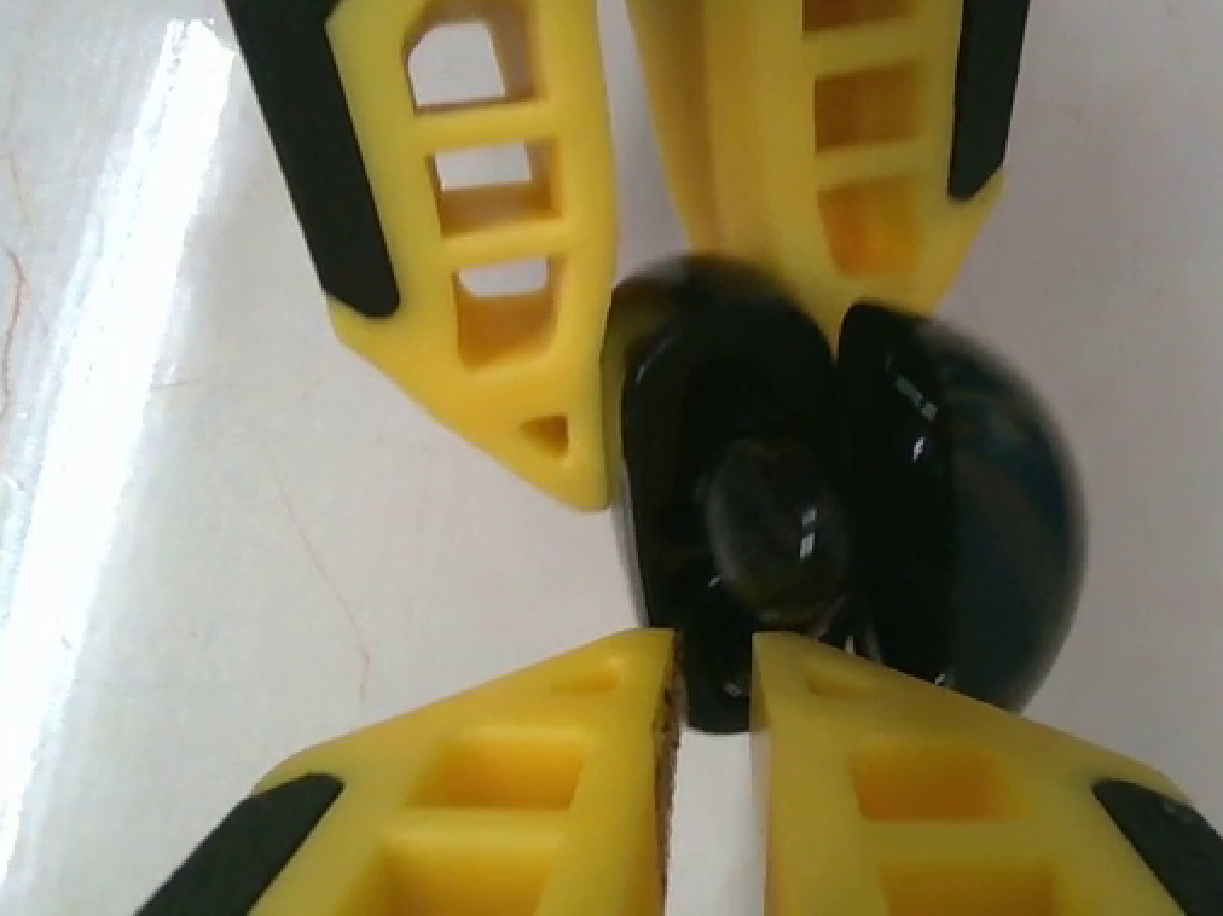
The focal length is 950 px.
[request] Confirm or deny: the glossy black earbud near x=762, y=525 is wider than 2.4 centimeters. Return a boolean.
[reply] False
